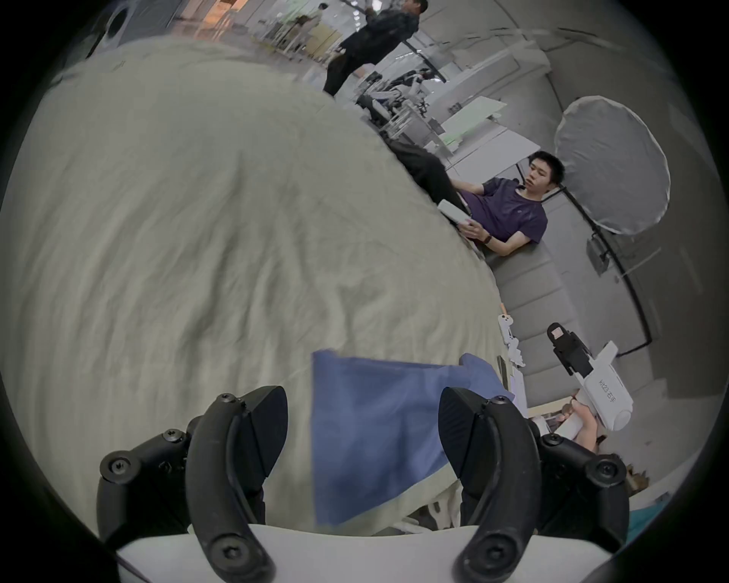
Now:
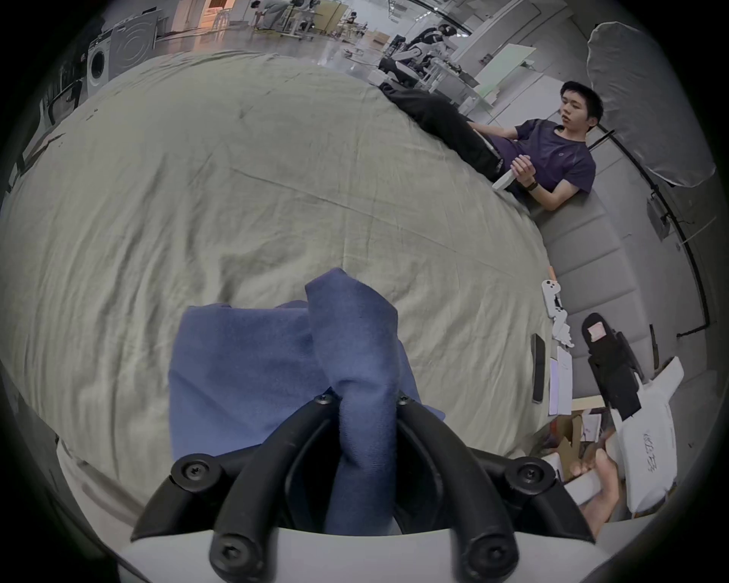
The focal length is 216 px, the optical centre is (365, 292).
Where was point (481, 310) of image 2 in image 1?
[471, 338]
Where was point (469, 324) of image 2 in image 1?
[468, 347]
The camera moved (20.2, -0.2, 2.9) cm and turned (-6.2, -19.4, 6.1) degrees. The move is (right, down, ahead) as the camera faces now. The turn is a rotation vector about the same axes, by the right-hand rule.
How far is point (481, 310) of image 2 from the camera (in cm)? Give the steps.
Match in image 1: (471, 338)
Lens distortion: too large to triangulate
Estimated depth ≈ 32.7 cm
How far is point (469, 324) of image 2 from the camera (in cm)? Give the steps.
Match in image 1: (468, 347)
Lens distortion: too large to triangulate
Estimated depth ≈ 30.1 cm
